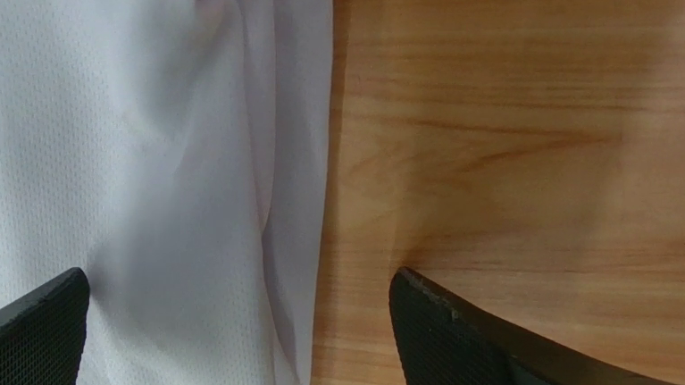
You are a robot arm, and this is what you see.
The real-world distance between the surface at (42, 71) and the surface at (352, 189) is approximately 3 inches.
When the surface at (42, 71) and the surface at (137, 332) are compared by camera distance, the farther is the surface at (137, 332).
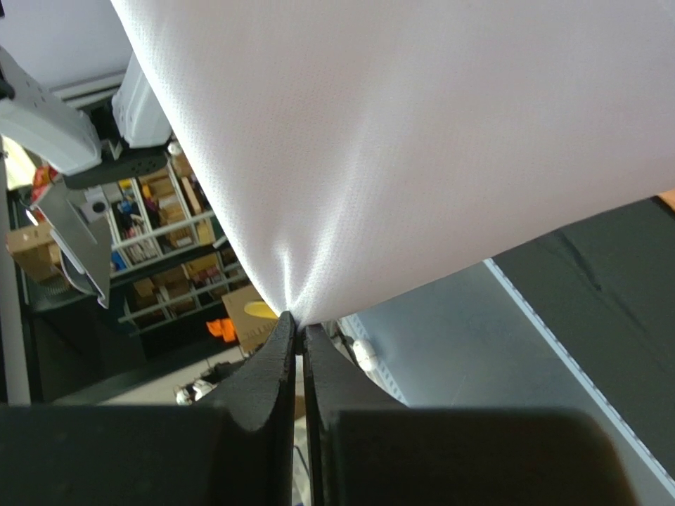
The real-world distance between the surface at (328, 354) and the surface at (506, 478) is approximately 3 inches.
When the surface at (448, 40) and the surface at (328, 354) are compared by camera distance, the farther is the surface at (448, 40).
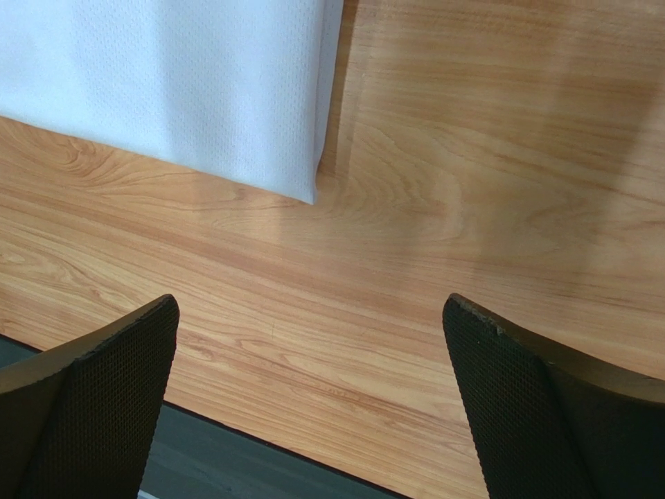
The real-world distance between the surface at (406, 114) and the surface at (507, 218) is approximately 2 inches.
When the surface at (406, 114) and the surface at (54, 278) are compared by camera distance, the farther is the surface at (54, 278).
